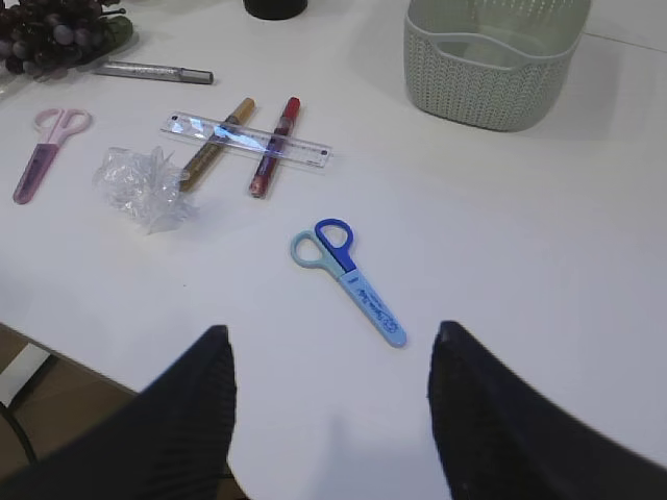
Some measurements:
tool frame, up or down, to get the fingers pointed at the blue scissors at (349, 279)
down
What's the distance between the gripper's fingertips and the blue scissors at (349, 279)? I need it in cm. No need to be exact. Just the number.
26
